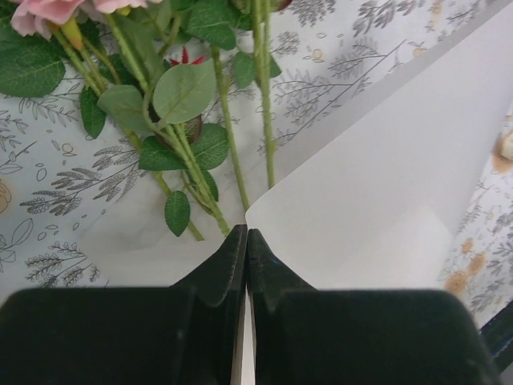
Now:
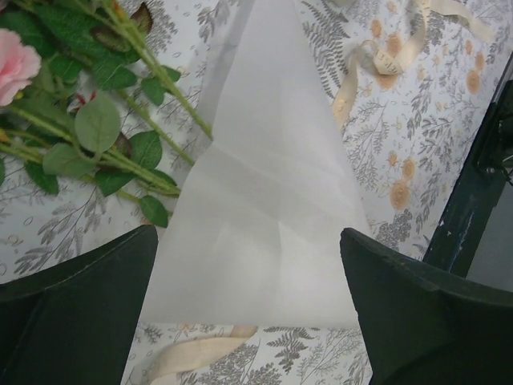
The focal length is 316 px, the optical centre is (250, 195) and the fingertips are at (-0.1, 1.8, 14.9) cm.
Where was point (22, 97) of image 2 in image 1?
[127, 15]
